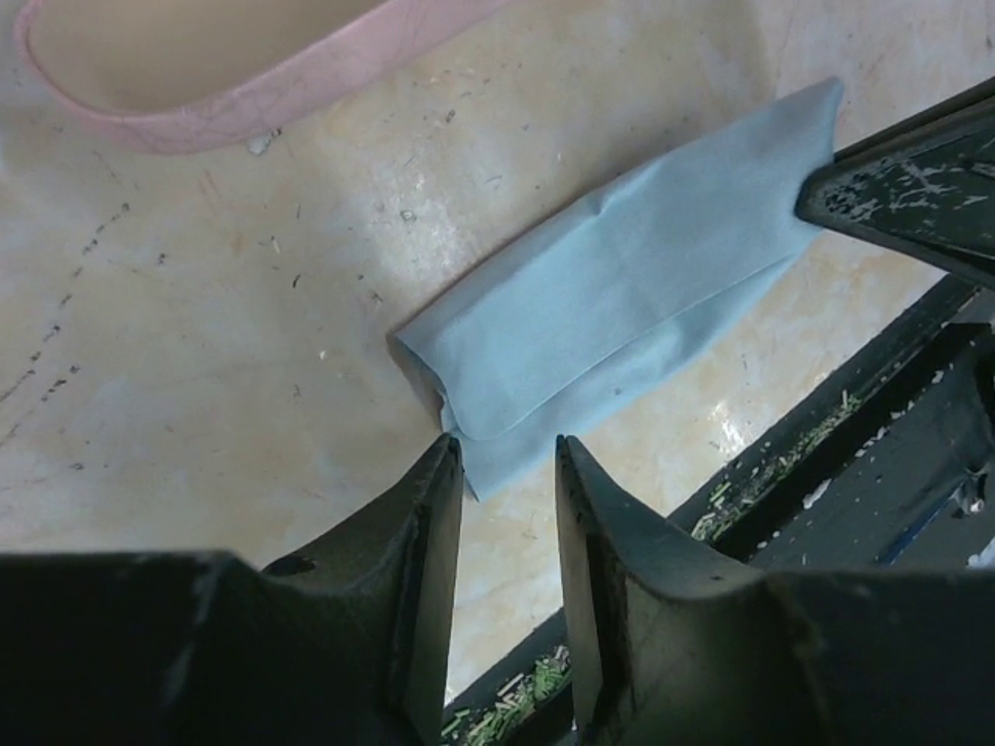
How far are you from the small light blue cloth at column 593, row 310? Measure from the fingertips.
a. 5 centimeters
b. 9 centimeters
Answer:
a.
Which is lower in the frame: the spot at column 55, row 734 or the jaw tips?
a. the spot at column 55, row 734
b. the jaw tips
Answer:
a.
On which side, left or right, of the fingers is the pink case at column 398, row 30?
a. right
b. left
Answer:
b.
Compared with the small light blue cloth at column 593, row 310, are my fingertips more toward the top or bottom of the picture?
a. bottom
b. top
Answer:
a.
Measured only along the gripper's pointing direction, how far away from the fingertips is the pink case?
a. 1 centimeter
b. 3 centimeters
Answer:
b.
